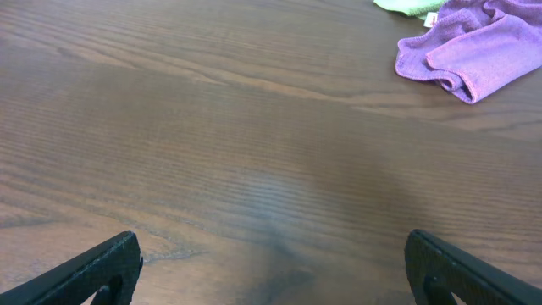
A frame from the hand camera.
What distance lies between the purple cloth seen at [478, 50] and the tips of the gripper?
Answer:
16.3 inches
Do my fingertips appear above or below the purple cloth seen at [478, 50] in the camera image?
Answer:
below
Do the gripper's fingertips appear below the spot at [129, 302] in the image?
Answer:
no
